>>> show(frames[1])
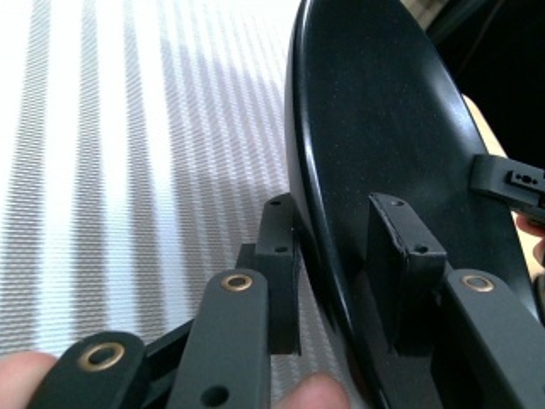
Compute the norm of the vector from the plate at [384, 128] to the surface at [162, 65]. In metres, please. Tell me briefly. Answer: Straight line: 0.147 metres.
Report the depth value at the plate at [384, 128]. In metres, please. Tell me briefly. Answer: Roughly 0.173 metres from the viewpoint.
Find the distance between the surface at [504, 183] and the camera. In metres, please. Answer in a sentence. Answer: That's 0.207 metres.
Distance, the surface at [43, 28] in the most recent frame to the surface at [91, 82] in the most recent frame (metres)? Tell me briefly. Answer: About 0.037 metres, straight-line.
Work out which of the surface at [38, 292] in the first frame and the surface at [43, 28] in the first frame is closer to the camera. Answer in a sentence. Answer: The surface at [38, 292] in the first frame is closest.
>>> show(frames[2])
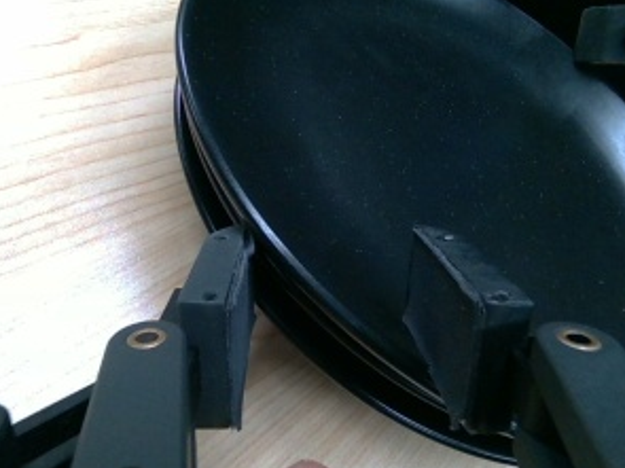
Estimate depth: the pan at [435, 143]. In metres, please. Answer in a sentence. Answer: It's roughly 0.189 metres from the lens.
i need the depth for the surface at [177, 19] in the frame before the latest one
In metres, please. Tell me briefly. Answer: Approximately 0.269 metres.
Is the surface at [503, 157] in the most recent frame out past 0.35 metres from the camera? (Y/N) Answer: N
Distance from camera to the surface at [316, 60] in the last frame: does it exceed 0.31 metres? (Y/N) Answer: N
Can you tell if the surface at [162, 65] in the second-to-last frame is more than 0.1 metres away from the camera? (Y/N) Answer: Y
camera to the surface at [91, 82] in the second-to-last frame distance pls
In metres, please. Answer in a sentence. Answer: I'd say 0.200 metres.
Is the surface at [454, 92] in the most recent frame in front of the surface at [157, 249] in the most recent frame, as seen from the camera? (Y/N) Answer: N
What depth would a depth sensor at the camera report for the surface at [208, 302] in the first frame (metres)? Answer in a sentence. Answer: The surface at [208, 302] in the first frame sits about 0.065 metres away.
